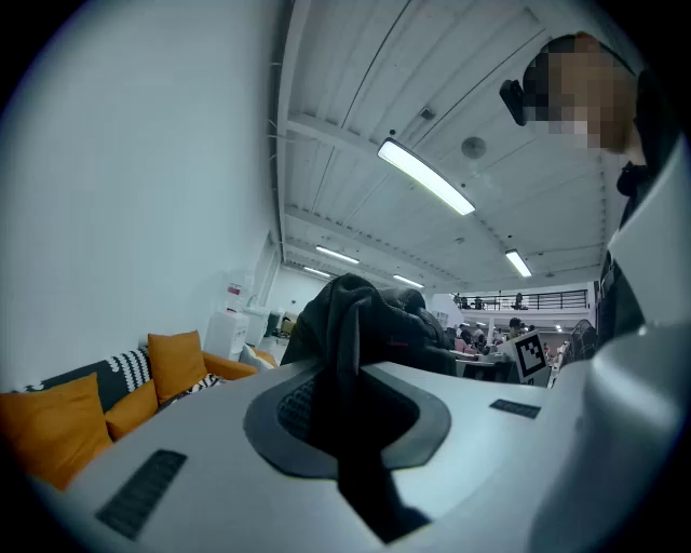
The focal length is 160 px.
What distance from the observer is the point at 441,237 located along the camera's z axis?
2651mm

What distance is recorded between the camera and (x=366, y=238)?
3.42 meters

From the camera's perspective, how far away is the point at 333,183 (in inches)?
84.67

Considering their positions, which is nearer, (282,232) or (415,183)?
(415,183)

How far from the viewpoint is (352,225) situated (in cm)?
317.6

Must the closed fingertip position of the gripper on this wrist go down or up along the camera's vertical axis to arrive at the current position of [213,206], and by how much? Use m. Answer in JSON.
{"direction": "up", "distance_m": 0.596}

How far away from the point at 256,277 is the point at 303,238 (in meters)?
1.68

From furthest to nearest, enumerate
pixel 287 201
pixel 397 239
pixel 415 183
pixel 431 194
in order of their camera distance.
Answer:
pixel 397 239, pixel 287 201, pixel 431 194, pixel 415 183

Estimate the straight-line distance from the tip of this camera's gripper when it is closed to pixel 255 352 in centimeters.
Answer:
247.7

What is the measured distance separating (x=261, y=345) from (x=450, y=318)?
582.2 cm

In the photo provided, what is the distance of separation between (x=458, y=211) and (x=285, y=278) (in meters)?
4.84

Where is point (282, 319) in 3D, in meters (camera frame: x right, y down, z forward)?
(-1.915, 1.390, 5.112)

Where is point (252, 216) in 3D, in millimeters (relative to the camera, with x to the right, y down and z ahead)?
(-1165, -796, 1930)

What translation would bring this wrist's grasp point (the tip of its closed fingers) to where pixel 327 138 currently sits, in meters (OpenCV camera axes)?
(-0.132, -1.375, 1.176)

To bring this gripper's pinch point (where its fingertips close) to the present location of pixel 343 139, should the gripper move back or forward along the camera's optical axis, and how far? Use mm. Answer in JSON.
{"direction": "forward", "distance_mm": 1178}

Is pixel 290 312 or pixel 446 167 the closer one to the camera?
pixel 446 167

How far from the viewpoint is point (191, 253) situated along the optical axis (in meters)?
0.93

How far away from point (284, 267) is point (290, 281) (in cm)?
51.7

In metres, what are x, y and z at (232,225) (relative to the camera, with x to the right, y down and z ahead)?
(-1.109, -0.533, 1.463)

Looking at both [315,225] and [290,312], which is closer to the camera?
[315,225]

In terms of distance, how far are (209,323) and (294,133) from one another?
2239 mm

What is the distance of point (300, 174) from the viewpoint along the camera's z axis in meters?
2.10

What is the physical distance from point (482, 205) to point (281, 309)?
5365 mm

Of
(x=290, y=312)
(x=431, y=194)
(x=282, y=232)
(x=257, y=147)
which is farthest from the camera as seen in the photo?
(x=290, y=312)

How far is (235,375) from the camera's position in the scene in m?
1.06

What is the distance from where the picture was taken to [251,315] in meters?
2.65

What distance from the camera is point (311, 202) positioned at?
274.7cm
